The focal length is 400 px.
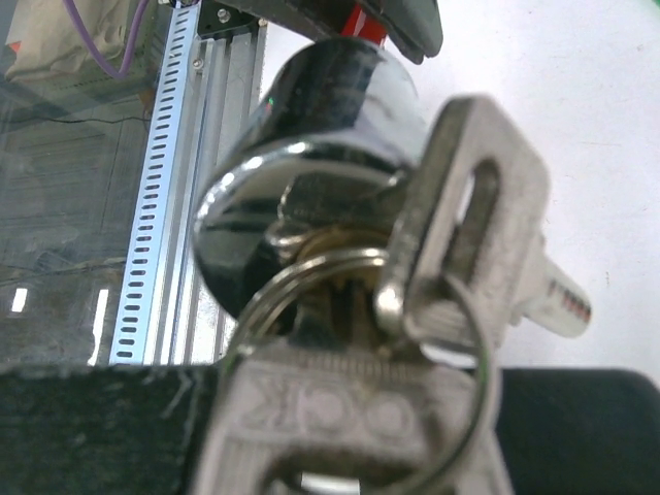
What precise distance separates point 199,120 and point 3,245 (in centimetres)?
27.4

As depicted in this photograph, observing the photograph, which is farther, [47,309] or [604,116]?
[47,309]

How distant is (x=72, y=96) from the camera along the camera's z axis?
0.766 meters

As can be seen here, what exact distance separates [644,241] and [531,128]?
0.352 ft

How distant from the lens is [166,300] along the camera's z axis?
0.360 metres

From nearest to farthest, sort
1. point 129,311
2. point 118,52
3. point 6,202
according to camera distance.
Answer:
point 129,311 < point 6,202 < point 118,52

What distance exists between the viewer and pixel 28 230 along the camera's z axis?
454mm

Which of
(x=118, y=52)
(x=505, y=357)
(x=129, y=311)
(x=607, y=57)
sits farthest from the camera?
(x=118, y=52)

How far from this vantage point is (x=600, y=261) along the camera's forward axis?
26.0cm

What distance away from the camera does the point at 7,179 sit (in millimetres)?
529

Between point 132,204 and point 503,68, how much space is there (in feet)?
1.182

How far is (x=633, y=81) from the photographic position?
28.0 centimetres

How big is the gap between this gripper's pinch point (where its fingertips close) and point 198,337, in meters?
0.229

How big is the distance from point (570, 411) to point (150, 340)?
0.376 m

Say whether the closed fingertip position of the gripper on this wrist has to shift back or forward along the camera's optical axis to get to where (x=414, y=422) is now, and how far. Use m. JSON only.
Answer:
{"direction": "back", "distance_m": 0.117}

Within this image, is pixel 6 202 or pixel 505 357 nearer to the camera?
pixel 505 357

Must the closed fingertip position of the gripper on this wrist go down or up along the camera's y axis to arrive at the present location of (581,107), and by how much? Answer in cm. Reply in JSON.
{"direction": "up", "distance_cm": 12.1}

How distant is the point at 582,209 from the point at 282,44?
30.1 cm

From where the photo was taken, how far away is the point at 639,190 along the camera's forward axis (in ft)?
0.861

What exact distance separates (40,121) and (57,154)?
141 millimetres

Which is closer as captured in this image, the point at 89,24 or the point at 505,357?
the point at 505,357

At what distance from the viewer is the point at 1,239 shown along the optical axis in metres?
0.453

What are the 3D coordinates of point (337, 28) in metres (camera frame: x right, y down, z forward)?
(0.002, -0.065, 0.117)

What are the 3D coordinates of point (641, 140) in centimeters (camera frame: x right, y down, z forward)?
(21.1, -7.4, 26.9)

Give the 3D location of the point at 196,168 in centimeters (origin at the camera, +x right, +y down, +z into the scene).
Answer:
(-13.1, -7.9, 38.8)

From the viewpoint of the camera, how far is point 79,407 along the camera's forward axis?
32 mm

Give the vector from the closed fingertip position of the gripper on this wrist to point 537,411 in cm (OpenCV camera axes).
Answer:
(1.8, -0.4, -11.7)
